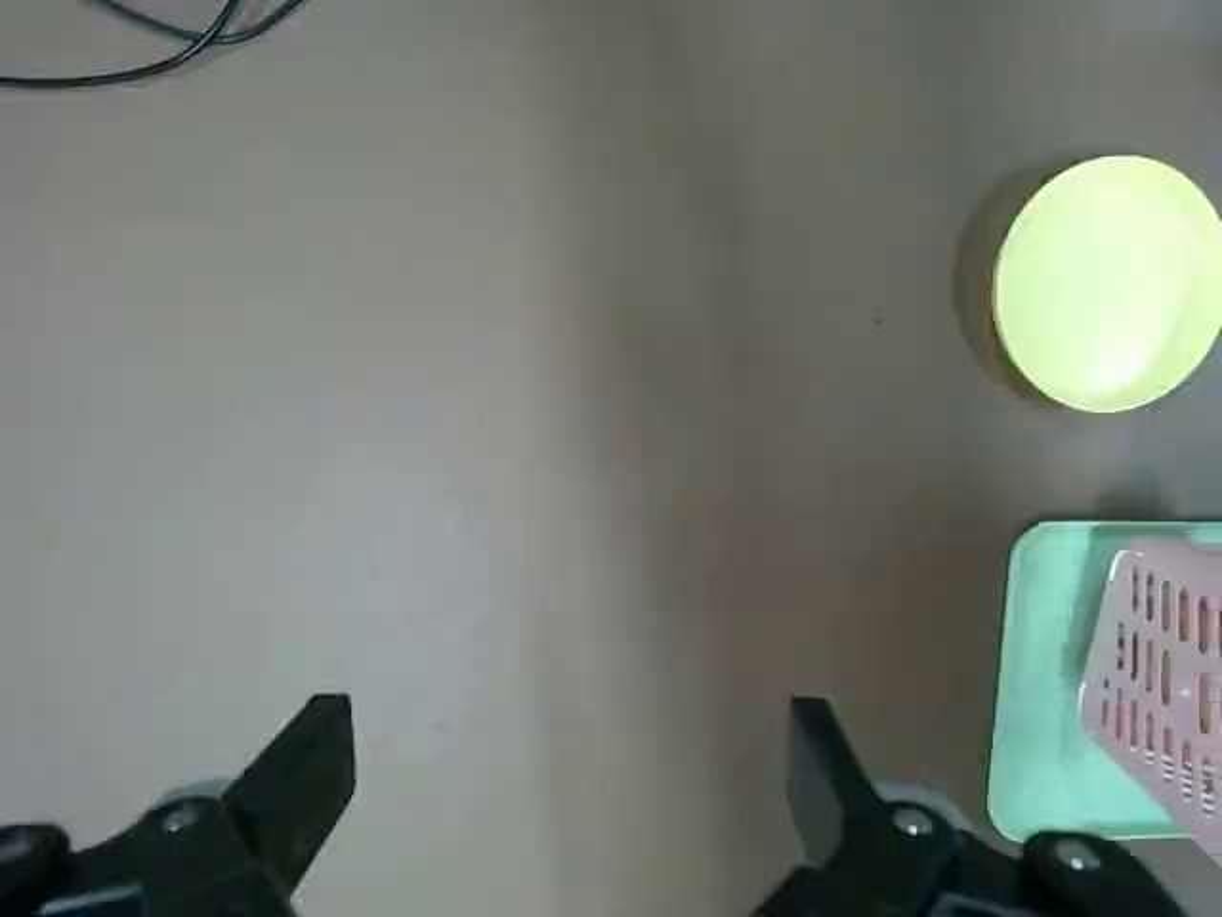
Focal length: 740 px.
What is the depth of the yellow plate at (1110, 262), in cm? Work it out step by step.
Physical size: about 18.5 cm
Edges: (1107, 157), (1107, 411)
Size in the image = 411 - 157 = 254 px
Depth = focal length * physical size / size in the image = 740 * 18.5 / 254 = 53.9 cm
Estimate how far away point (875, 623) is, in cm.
57.6
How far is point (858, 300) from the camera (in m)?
0.546
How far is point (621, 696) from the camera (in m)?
0.565
